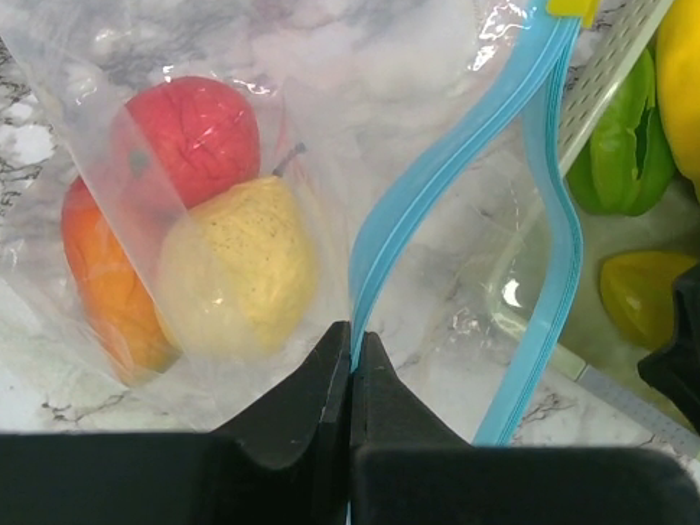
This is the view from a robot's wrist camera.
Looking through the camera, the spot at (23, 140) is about 31.5 cm away.
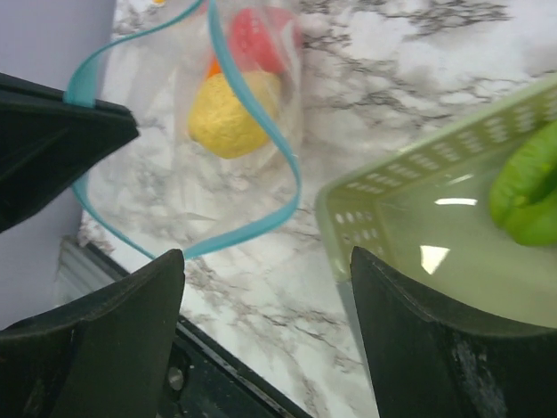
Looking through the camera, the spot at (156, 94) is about 48.7 cm away.
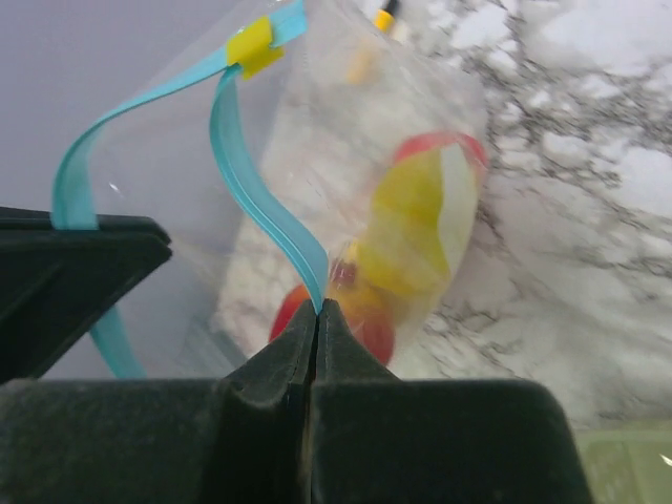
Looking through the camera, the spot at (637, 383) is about 26.9 cm away.
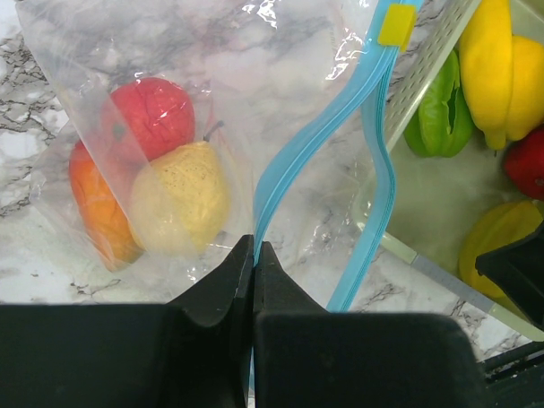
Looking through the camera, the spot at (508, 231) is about 31.6 cm away.
